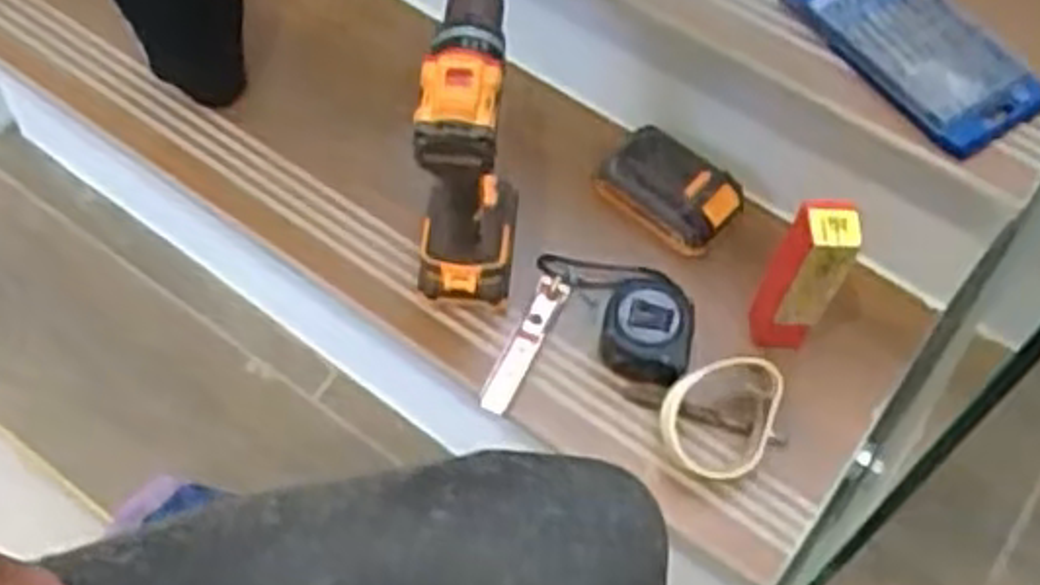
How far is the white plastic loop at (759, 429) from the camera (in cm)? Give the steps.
Edges: (725, 357), (725, 483)
Physical span ~ 9.7 cm
Span in the image = 483 - 357 = 126 px
Focal length ~ 1170 px
Distance from the camera = focal length * physical span / span in the image = 1170 * 9.7 / 126 = 90.1 cm
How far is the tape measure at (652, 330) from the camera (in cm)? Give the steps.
Edges: (657, 274), (657, 386)
Physical span ~ 8.9 cm
Span in the image = 386 - 274 = 112 px
Distance from the camera = focal length * physical span / span in the image = 1170 * 8.9 / 112 = 93.0 cm
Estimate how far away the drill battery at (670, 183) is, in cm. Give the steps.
Edges: (615, 146), (723, 229)
Physical span ~ 11.7 cm
Span in the image = sqrt((723 - 615)**2 + (229 - 146)**2) = 136 px
Distance from the camera = focal length * physical span / span in the image = 1170 * 11.7 / 136 = 100.7 cm
